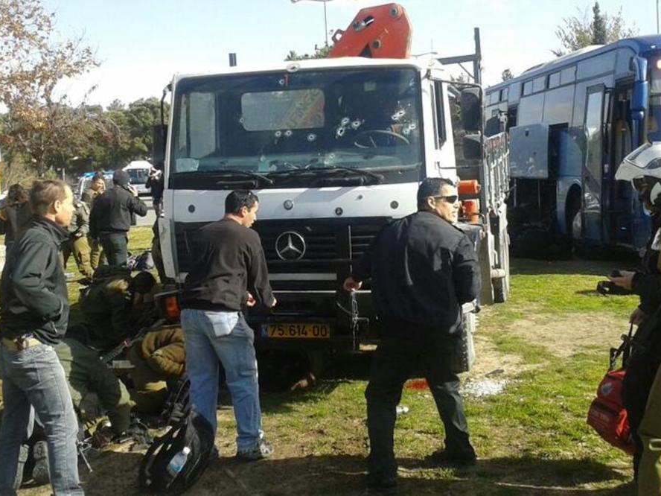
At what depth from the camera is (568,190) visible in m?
16.7

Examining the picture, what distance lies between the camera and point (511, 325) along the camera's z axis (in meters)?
10.1

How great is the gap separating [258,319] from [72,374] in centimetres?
162

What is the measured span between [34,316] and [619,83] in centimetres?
1166

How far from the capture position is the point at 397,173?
6.90m

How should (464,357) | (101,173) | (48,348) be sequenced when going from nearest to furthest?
(48,348) < (464,357) < (101,173)

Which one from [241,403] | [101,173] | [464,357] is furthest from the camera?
[101,173]

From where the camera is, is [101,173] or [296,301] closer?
[296,301]

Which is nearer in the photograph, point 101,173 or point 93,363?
point 93,363

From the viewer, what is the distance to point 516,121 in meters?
20.4

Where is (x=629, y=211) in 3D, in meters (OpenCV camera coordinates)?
(4.77, -0.59, 14.17)

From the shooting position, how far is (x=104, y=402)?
619cm

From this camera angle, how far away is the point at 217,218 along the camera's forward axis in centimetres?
702

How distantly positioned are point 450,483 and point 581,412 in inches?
68.9

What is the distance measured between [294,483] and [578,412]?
93.1 inches

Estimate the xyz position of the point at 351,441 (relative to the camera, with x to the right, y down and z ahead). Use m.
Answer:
(0.15, 1.36, 6.21)

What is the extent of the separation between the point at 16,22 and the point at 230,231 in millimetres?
17593

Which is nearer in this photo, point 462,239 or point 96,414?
point 462,239

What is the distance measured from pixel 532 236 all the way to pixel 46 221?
12.5 meters

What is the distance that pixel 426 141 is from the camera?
6986 mm

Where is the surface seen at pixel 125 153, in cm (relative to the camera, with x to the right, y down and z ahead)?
(-1313, -603, 5651)

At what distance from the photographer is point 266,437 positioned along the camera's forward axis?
6.41m

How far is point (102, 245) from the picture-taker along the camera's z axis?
40.4 ft
